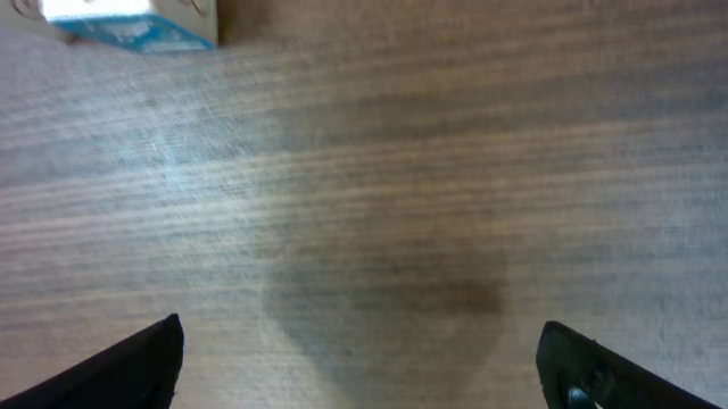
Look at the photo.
From the look of it, the surface at <349, 251> is 4.5 in from the camera.
Measured point to point, the surface at <154, 186> and the surface at <270, 350> are 2.6 in apart.
Along the camera's viewing axis, the surface at <163, 124> is 4.7 in out.
Seen from the camera, the surface at <271, 337> lies at a depth of 4.8 in.
